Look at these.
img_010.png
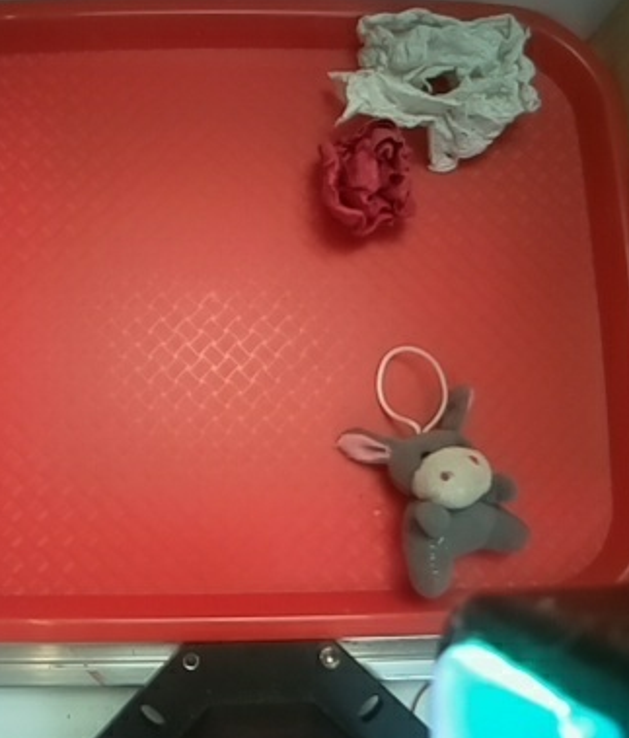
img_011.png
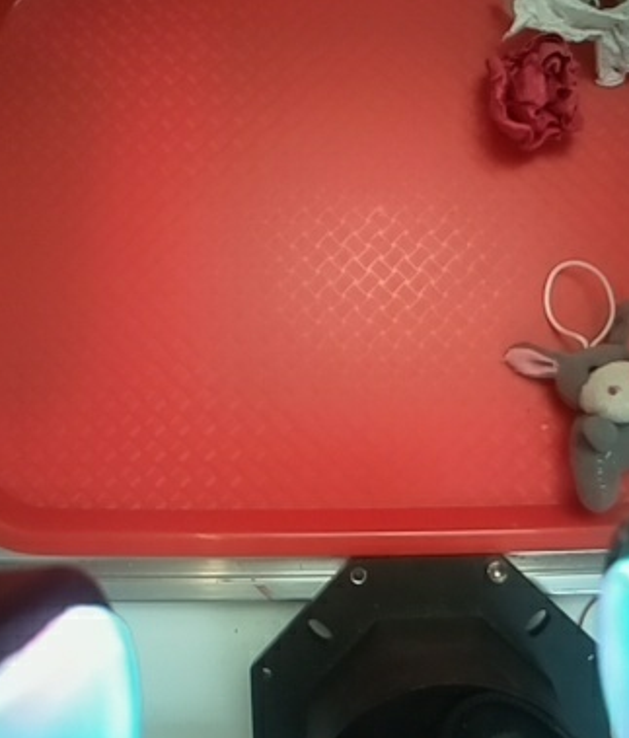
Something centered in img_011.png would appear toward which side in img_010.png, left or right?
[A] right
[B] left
[B] left
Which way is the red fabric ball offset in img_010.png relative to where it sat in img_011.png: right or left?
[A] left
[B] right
[A] left
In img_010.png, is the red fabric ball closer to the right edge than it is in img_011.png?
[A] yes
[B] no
[B] no
